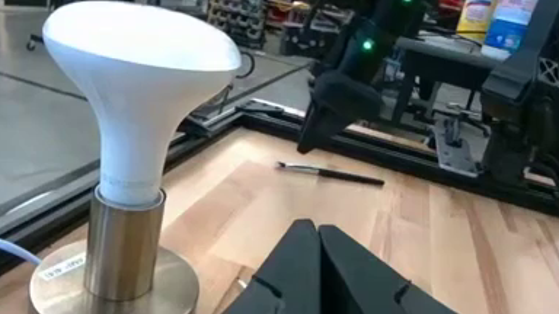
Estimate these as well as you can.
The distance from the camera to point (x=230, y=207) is 17.3 inches.
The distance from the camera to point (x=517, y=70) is 22.6 inches.
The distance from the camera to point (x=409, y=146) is 26.8 inches.
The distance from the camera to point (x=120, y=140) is 9.2 inches.
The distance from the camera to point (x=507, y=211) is 22.6 inches.
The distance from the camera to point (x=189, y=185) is 18.3 inches.
